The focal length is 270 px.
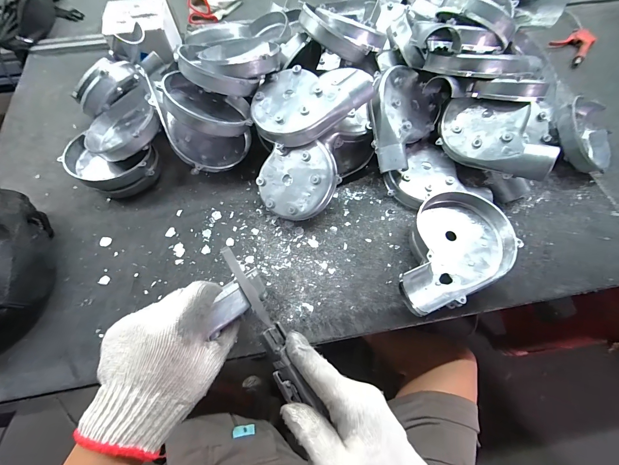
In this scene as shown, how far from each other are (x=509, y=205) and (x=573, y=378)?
695mm

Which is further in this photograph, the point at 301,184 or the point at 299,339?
the point at 301,184

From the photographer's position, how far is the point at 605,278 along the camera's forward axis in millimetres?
440

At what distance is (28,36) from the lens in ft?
2.122

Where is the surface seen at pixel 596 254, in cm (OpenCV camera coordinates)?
(48.2, 3.6, 45.7)

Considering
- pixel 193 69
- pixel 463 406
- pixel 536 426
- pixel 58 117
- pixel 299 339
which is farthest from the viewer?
pixel 536 426

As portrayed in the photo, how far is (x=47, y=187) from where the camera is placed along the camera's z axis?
1.687 feet

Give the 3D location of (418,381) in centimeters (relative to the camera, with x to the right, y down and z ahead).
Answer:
(21.9, 29.7, 54.5)

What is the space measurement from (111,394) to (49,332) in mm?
328

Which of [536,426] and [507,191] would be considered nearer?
[507,191]

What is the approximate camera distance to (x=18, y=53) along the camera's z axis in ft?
2.065

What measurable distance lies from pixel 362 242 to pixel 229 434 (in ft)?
1.336

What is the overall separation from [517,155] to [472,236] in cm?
15.4

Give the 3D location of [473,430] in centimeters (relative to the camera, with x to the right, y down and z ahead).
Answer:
(28.4, 34.3, 47.3)

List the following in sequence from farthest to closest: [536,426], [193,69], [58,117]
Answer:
[536,426] > [58,117] > [193,69]

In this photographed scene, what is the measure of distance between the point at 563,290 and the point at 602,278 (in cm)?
6.7

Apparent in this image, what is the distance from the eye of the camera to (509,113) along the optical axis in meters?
0.453

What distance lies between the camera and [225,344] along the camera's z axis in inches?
10.44

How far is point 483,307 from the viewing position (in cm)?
44.0

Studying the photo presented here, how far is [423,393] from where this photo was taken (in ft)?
1.715

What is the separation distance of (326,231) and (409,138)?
8.79 inches

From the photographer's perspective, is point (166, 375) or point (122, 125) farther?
point (122, 125)

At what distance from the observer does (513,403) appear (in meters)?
0.938
